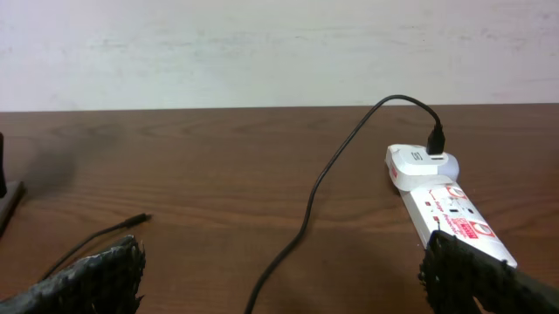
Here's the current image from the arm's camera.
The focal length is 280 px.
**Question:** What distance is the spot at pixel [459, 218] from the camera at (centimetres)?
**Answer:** 28.1 centimeters

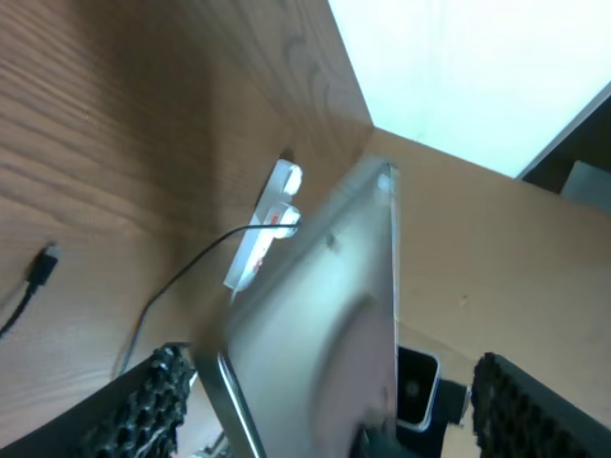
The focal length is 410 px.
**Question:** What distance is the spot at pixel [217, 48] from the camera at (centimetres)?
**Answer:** 39.0 centimeters

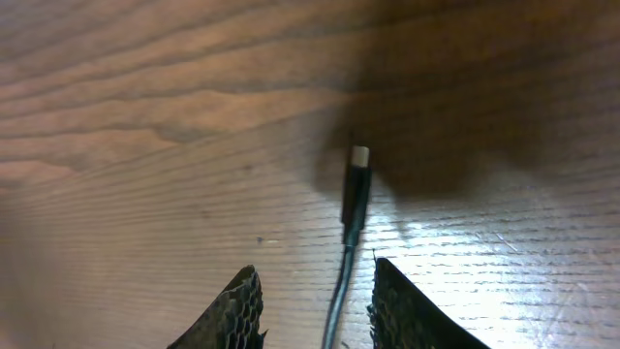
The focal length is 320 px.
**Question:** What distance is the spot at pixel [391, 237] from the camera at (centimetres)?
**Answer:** 12.0 centimeters

